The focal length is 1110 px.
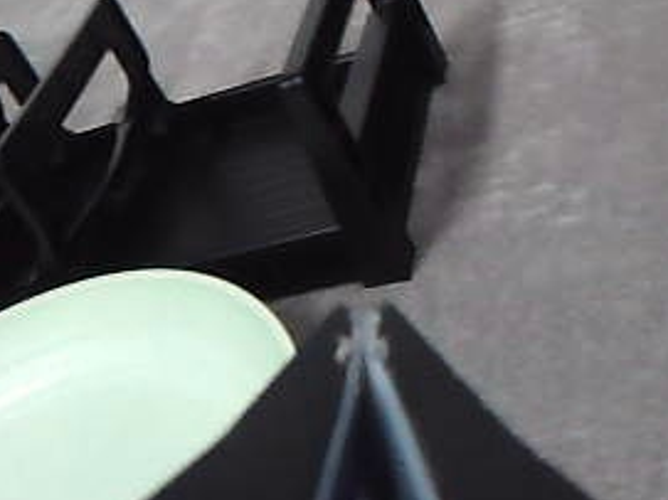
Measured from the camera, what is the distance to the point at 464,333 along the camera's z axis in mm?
313

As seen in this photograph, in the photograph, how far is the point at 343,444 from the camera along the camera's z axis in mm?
104

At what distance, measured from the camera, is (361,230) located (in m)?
0.333

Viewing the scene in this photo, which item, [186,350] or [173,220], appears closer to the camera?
[186,350]

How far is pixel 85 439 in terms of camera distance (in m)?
0.352

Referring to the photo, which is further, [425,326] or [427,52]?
[427,52]

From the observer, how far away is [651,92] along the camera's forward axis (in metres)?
0.353

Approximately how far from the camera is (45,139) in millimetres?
374

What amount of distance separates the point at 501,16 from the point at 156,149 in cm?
14.8

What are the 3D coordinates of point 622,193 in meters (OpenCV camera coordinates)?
(0.085, -0.017, 0.325)

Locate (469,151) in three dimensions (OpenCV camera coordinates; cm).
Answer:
(4.6, -3.3, 37.4)

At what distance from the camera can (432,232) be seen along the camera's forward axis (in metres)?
0.352

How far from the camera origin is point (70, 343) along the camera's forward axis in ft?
1.219

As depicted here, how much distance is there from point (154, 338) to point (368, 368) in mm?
250

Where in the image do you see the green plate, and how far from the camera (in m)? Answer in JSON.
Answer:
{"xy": [25, 442], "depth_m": 0.364}

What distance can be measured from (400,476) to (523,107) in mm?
294

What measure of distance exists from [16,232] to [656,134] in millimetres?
239

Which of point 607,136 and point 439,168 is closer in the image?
point 607,136
